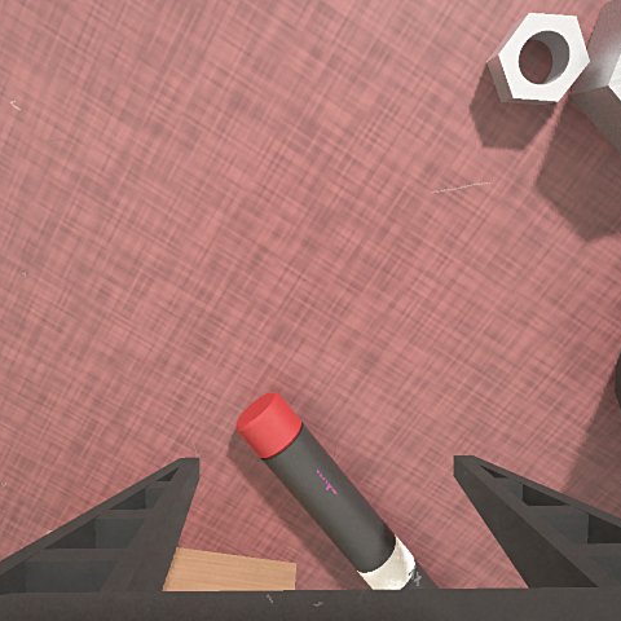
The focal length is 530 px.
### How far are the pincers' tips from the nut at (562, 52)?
12.0 centimeters.

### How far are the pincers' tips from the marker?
3.6 centimeters.

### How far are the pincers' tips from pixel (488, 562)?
9.4 centimeters.

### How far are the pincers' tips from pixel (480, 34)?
11.9 centimeters.

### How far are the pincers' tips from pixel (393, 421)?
4.8 centimeters.

